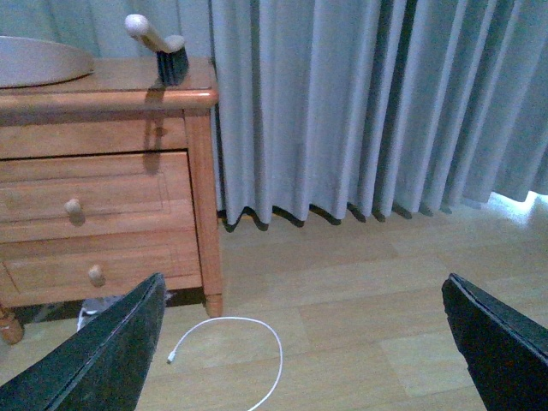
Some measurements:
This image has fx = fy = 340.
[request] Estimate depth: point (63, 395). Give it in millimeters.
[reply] About 60mm.
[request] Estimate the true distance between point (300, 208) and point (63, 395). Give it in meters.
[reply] It comes to 0.944m.
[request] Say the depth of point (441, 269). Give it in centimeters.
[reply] Its depth is about 97.5cm.
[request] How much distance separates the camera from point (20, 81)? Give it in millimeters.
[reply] Point (20, 81) sits about 488mm away.
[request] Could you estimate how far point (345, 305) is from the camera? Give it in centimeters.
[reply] Looks like 85.2cm.
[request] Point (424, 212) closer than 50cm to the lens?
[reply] No
